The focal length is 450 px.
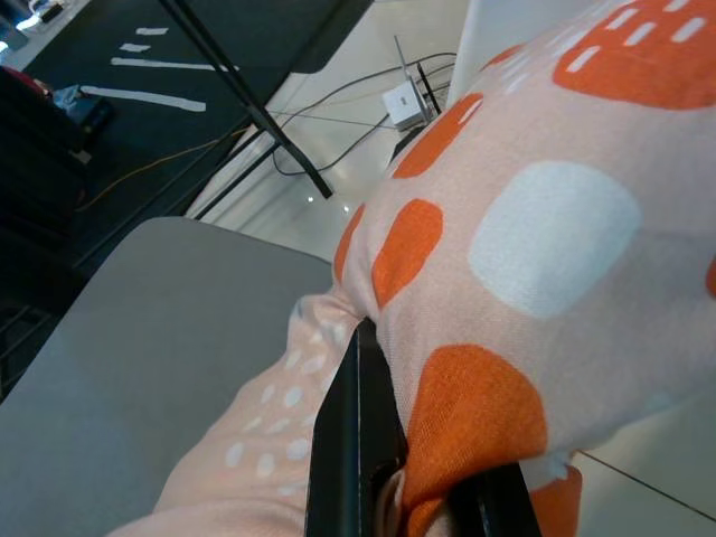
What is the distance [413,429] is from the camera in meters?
0.065

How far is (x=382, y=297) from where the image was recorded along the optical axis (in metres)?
0.082

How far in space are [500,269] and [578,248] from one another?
11 mm

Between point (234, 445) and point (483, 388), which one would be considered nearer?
point (483, 388)

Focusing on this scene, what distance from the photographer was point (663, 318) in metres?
0.066

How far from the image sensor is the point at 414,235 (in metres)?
0.081

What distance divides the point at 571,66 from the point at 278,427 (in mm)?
112

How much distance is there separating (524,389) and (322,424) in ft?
0.099

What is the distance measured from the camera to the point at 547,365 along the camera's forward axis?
0.202 ft

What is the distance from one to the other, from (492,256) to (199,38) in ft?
3.787

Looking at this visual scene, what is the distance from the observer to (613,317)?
64 mm

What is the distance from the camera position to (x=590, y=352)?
6.3 centimetres

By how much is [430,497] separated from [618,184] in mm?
53

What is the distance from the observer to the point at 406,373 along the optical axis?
69 mm

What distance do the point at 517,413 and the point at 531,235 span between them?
26mm

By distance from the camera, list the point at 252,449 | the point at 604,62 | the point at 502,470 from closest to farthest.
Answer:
1. the point at 502,470
2. the point at 604,62
3. the point at 252,449

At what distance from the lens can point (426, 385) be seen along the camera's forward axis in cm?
6.5

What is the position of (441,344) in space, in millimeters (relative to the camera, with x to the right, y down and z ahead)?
(12, 12, 67)

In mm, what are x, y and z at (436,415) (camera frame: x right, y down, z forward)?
(11, 21, 63)

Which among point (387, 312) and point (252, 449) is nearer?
point (387, 312)

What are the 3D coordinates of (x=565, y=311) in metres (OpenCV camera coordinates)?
(0.029, 0.007, 0.062)

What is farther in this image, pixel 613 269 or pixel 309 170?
pixel 309 170

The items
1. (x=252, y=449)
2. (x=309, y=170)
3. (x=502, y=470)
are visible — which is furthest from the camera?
(x=309, y=170)
